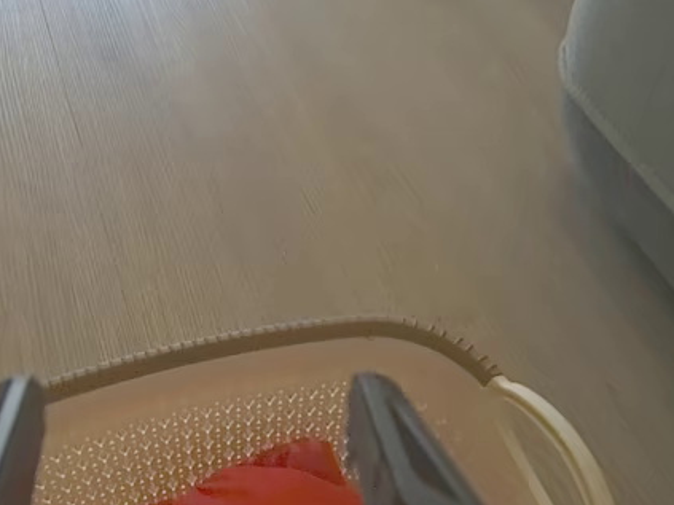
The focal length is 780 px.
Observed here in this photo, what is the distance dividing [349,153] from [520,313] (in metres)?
0.222

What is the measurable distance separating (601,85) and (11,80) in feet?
1.835

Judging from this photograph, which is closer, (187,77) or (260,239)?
(260,239)

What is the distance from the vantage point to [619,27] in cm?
58.8

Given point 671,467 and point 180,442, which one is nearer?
point 180,442

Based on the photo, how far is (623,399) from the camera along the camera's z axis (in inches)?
23.68

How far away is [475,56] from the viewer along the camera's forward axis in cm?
88.1

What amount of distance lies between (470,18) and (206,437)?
2.136ft

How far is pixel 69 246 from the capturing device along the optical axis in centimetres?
64.2

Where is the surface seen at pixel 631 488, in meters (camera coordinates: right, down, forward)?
(0.198, 0.161, 0.552)

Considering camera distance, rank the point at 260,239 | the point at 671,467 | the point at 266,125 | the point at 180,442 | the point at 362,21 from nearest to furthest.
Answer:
the point at 180,442 → the point at 671,467 → the point at 260,239 → the point at 266,125 → the point at 362,21

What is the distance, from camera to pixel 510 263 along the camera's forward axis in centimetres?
68.1

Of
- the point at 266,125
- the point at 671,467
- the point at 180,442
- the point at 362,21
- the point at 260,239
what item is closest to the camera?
the point at 180,442

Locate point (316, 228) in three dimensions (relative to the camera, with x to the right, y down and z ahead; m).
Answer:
(-0.020, -0.020, 0.685)

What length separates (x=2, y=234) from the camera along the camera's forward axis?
0.645m

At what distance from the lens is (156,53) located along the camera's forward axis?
0.837m

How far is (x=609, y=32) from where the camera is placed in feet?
1.960

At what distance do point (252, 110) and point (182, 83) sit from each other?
84 millimetres

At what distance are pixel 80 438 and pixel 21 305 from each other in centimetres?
23.6

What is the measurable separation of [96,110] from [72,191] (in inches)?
4.56

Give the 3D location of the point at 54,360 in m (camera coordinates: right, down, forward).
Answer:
(-0.214, 0.082, 0.564)

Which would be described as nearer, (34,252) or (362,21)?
(34,252)

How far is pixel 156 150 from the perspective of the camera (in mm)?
732
